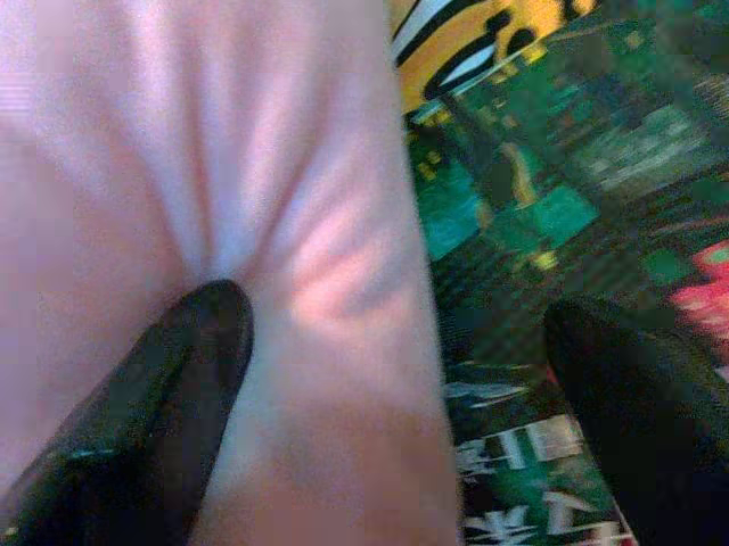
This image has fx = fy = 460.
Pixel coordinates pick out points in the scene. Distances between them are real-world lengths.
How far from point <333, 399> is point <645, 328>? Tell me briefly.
Roughly 60 mm in a straight line.
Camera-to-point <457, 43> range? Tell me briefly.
About 161 mm from the camera.
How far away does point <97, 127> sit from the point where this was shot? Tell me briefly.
76 mm or so.
